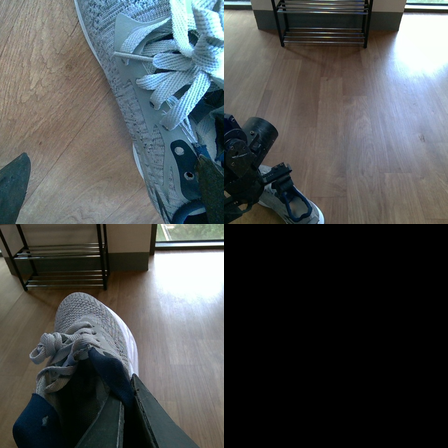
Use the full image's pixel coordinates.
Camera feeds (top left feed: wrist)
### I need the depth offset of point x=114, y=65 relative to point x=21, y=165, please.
~3.4 cm.

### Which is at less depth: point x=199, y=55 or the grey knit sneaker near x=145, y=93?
Point x=199, y=55.

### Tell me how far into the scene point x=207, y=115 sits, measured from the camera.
~11.5 cm.

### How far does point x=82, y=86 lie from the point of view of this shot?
~19.8 cm.

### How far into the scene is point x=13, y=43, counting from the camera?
~18.2 cm.

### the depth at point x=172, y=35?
~10.4 cm.

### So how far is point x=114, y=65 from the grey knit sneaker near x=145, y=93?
~2.6 cm.

